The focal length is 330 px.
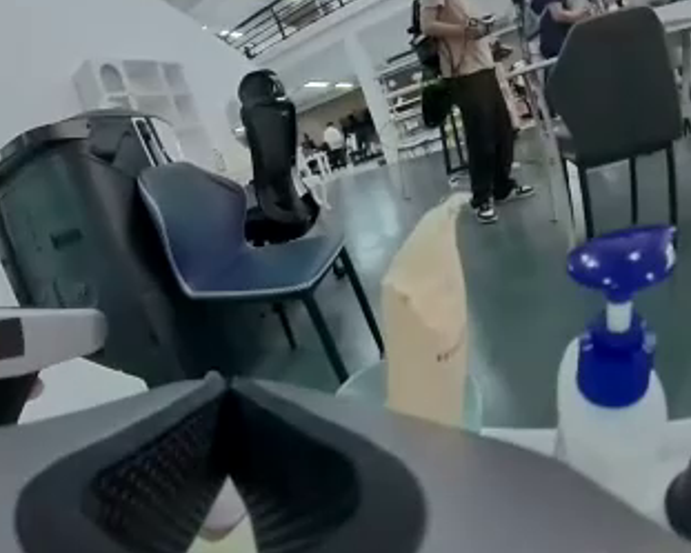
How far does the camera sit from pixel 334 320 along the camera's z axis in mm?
1389

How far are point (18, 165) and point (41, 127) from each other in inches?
6.46

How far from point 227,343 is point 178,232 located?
0.414 metres

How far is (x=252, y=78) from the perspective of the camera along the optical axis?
4.322 ft

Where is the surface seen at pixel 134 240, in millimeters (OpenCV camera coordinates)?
(-557, -82, 770)

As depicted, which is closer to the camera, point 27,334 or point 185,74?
point 27,334

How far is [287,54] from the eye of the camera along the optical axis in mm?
4722

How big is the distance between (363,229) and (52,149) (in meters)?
2.071

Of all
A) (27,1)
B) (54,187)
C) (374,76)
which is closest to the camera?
(54,187)

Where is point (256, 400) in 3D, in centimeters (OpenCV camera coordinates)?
(-2.3, 3.6, 9.3)

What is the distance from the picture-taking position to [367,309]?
3.556 feet

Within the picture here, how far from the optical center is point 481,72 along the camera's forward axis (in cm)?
175.3

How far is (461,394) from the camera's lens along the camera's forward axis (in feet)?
0.405

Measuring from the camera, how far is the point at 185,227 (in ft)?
2.788

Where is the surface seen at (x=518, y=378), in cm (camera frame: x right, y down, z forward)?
(45.6, 26.7, 89.6)

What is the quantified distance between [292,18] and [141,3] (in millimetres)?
3294

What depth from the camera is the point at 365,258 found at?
193.6 centimetres

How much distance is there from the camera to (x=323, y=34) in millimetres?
4457

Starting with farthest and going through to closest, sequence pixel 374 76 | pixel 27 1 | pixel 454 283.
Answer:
pixel 374 76, pixel 27 1, pixel 454 283

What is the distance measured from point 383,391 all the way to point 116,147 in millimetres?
927

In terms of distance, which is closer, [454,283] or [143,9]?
[454,283]

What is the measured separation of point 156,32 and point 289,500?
353.2 cm

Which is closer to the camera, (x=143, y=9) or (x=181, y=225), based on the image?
(x=181, y=225)
